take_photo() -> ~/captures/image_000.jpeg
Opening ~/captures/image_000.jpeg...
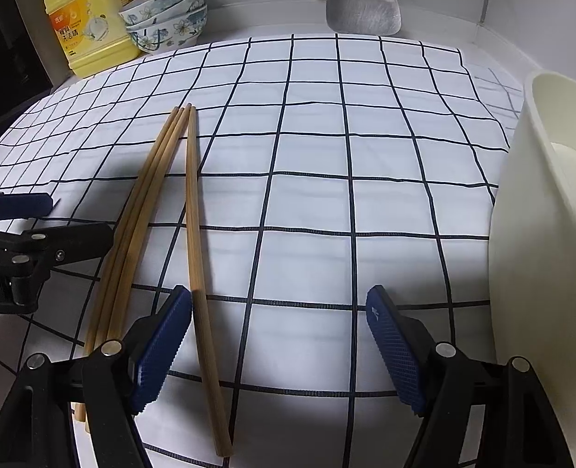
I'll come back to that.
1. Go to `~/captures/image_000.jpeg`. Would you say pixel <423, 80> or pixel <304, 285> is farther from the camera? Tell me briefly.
For pixel <423, 80> versus pixel <304, 285>, the deeper object is pixel <423, 80>.
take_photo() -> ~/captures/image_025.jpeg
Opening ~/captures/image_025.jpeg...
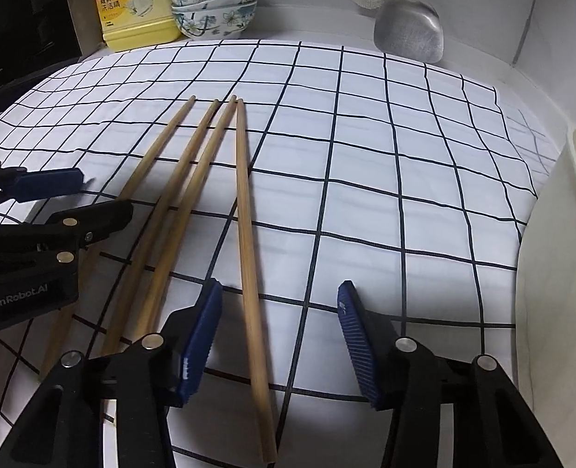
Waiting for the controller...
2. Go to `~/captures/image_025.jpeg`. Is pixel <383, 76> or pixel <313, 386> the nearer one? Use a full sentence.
Pixel <383, 76> and pixel <313, 386> differ in depth, and the closer of them is pixel <313, 386>.
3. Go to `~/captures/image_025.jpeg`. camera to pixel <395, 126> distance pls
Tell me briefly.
Along the camera's viewing axis, pixel <395, 126> is 0.204 m out.
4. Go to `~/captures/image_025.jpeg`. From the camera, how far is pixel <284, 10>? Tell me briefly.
The distance between the lens and pixel <284, 10> is 0.328 m.
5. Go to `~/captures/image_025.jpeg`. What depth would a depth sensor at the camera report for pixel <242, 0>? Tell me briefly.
The camera sees pixel <242, 0> at a depth of 0.259 m.
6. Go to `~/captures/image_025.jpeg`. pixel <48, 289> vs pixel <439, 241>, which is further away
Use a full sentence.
Checking pixel <48, 289> against pixel <439, 241>, the farther from the camera turns out to be pixel <439, 241>.
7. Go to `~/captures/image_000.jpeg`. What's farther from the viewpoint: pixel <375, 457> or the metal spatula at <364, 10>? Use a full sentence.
Of pixel <375, 457> and the metal spatula at <364, 10>, the one with the larger depth is the metal spatula at <364, 10>.
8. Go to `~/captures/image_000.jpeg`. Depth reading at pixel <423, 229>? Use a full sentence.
The estimated depth of pixel <423, 229> from the camera is 0.139 m.
